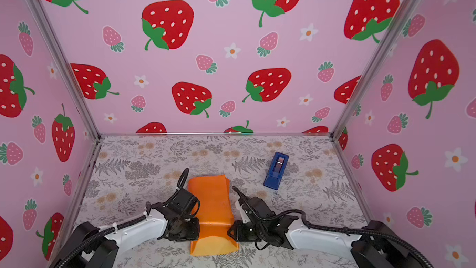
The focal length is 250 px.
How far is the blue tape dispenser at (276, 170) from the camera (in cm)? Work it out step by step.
Edge pixels: (270, 188), (282, 153)
Physical size ≈ 15.9 cm
Size in the image = √((282 − 270)² + (188 − 153)²) = 37 px
Distance from the camera = focal length × physical size ÷ size in the image = 250 × 15.9 ÷ 37 = 107.4 cm
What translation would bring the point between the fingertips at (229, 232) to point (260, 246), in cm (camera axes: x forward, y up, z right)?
-0.2, -4.8, 10.8
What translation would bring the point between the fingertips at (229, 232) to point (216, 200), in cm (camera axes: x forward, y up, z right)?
2.8, 11.0, -4.6
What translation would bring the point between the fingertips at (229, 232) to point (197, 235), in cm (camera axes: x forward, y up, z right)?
-10.2, 2.4, -11.2
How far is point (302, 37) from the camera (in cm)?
92.2
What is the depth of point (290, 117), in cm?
120.9
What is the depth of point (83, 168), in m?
1.169
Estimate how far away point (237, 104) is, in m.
1.161
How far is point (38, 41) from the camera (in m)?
0.851
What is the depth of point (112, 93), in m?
1.093
